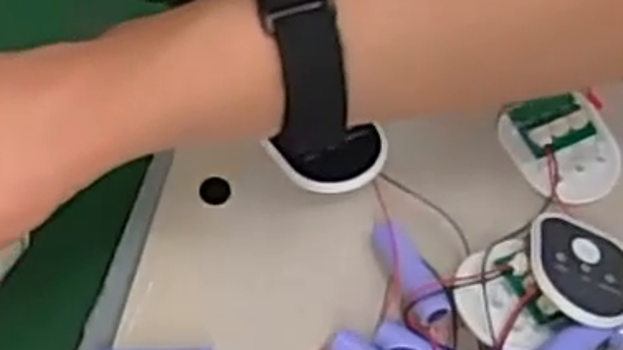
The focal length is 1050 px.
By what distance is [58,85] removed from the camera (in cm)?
34.7

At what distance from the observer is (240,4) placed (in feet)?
1.19

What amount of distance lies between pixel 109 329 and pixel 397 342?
0.399ft

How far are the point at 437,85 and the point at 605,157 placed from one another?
0.448 feet

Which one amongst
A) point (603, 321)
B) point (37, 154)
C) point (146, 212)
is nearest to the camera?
point (37, 154)

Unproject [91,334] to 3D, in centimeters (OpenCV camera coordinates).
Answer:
(-9.3, 6.7, 44.2)

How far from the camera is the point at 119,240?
46.1 cm

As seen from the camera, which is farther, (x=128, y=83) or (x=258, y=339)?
(x=258, y=339)

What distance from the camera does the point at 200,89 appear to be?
35.8 centimetres

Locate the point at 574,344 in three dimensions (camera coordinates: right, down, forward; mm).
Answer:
(107, 69, 421)

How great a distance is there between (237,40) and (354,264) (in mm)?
139

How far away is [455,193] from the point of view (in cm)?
47.7

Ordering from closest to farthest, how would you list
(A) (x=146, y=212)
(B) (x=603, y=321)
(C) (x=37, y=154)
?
(C) (x=37, y=154) < (B) (x=603, y=321) < (A) (x=146, y=212)

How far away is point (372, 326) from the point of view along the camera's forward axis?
0.44 metres

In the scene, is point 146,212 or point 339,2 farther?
point 146,212

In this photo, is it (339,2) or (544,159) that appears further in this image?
(544,159)

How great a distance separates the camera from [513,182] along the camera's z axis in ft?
1.58

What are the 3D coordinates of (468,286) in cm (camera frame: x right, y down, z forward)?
(6.5, 4.6, 43.1)

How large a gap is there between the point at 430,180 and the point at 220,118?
14.1 centimetres

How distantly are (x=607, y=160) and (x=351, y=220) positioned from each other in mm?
126

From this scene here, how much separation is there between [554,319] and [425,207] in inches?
3.01

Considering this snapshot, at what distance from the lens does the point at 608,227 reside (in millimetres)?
474

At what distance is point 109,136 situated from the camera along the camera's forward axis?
35.4 cm
